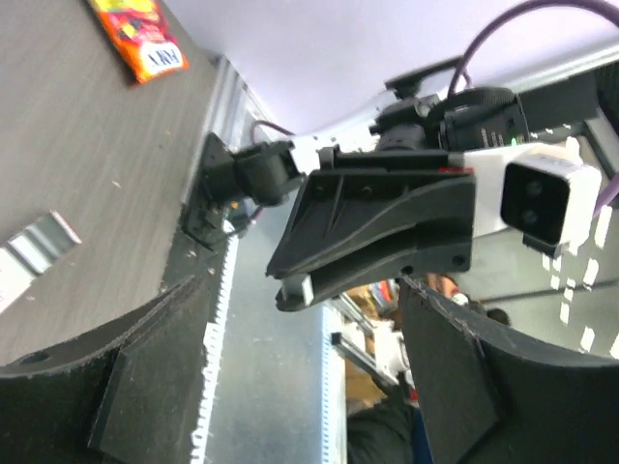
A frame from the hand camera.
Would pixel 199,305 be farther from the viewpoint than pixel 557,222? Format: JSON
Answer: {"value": false}
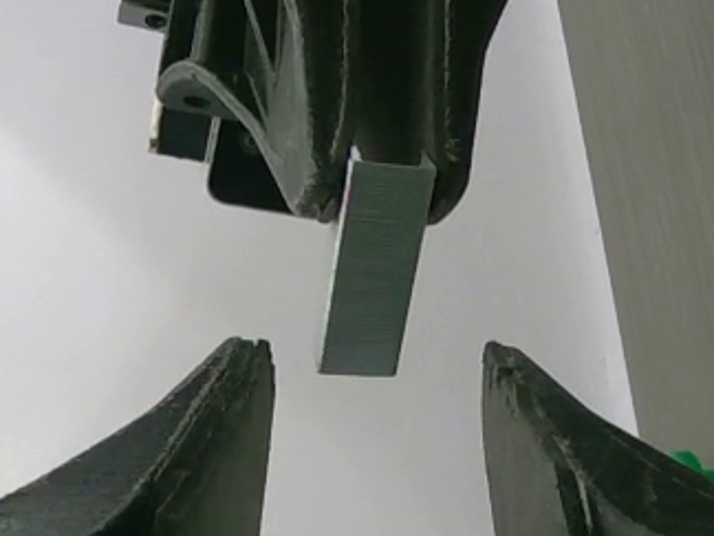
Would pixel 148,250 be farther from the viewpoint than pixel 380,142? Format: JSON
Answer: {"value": true}
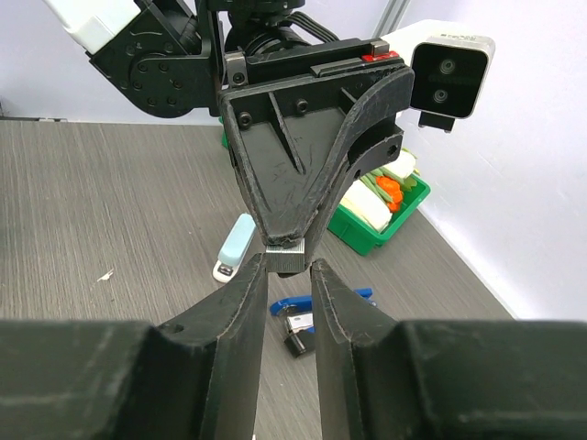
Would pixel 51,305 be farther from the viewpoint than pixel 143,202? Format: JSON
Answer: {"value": false}
